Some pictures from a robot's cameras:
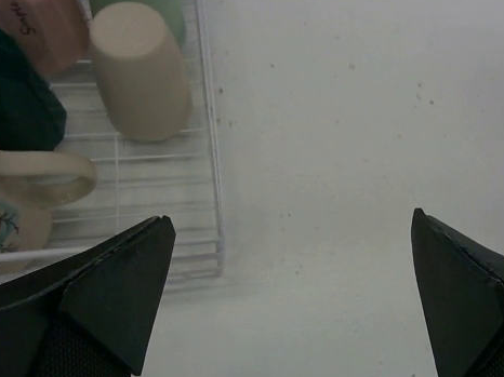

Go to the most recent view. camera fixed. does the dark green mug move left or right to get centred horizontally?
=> right
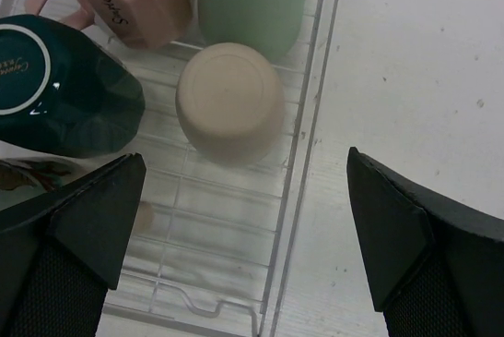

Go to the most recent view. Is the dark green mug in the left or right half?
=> left
